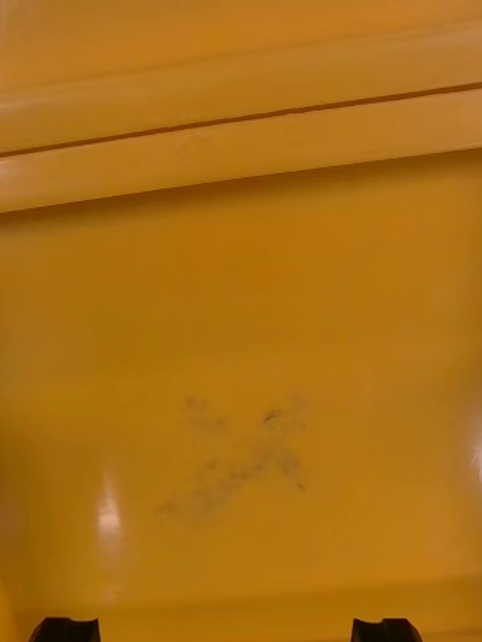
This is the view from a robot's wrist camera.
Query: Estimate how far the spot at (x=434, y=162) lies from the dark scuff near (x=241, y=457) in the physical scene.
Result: 15.4cm.
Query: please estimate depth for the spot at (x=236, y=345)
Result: 24.7cm.
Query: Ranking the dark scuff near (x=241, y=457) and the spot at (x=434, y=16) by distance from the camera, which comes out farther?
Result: The dark scuff near (x=241, y=457).
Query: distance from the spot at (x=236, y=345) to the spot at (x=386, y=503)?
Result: 11.5cm.
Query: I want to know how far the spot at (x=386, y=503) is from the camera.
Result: 27.7cm.
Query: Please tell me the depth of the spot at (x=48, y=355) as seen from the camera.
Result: 24.9cm.
